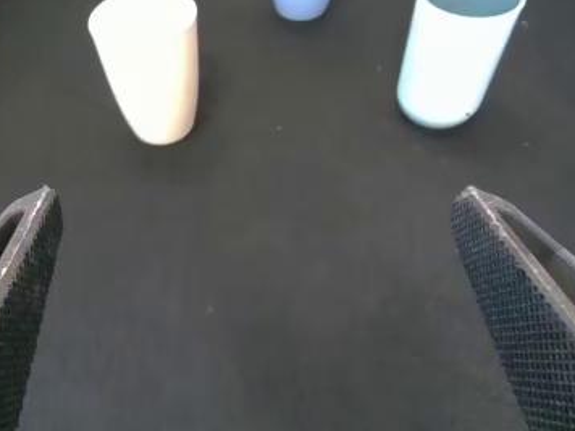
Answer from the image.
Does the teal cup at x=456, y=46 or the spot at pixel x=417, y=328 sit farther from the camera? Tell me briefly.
Probably the teal cup at x=456, y=46.
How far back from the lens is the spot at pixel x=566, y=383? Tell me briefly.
9.2 cm.
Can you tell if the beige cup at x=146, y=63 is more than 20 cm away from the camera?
yep
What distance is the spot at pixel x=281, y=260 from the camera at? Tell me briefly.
Roughly 36.0 cm.
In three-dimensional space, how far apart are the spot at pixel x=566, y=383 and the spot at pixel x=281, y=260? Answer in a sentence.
I get 27.3 cm.
